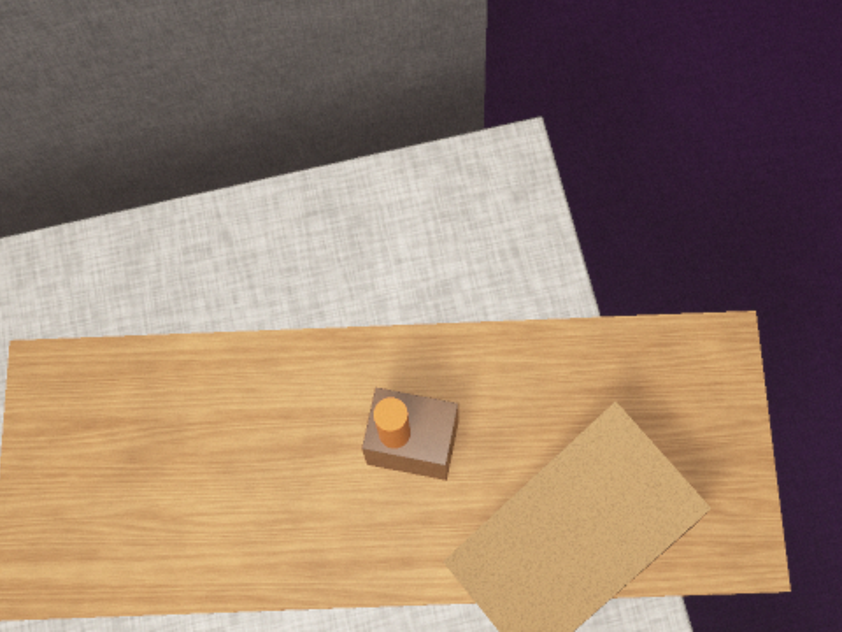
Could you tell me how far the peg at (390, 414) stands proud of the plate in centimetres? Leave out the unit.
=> 6.5
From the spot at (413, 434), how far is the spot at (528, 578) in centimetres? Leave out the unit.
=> 14.9
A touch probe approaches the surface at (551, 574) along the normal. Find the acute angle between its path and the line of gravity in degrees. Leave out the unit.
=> 24
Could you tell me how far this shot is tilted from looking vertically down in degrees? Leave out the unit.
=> 17
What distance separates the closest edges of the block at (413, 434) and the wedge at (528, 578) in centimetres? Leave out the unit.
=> 4.9
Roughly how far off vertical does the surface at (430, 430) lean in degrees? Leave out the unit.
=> 90
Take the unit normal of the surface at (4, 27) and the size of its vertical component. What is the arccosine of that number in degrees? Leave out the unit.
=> 90
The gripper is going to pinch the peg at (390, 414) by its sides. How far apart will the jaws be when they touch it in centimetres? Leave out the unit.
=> 2.6
